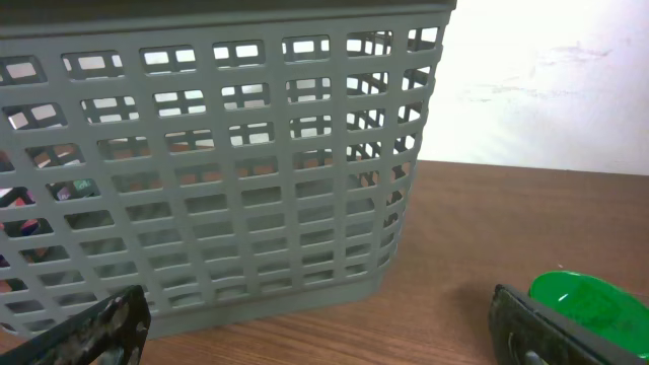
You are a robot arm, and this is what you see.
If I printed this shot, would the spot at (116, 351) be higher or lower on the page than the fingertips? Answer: lower
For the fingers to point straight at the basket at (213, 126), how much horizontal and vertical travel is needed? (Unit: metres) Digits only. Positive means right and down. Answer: [-0.062, -0.022]
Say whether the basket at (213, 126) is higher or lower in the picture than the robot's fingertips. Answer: higher
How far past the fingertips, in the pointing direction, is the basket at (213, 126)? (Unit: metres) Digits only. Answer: 0.111
